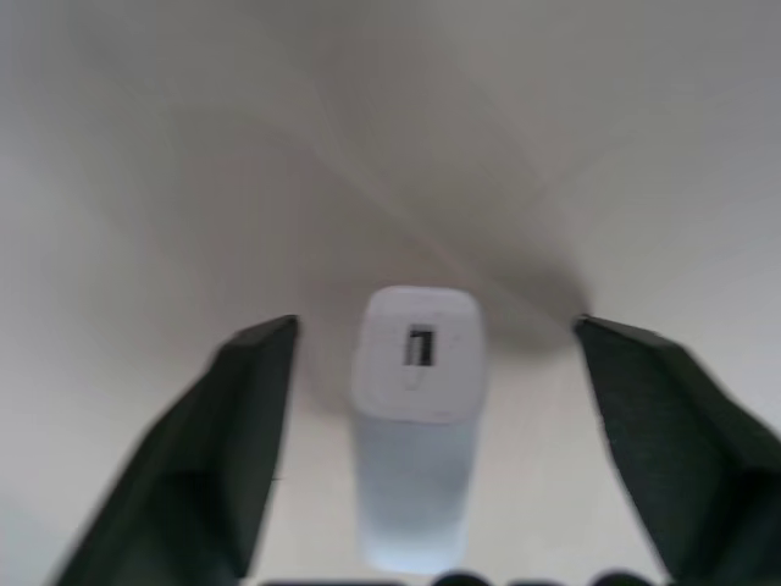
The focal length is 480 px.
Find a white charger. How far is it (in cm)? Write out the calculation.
Pixel: (419, 369)
Endpoints: (354, 425), (476, 434)
Apparent size = sqrt((476 - 354)**2 + (434 - 425)**2) = 122 px
Real size ~ 2.1 cm
Distance from the camera = focal length * real size / apparent size = 480 * 2.1 / 122 = 8.3 cm
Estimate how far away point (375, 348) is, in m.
0.090
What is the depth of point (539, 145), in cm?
8.5
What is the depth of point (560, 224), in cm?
9.3
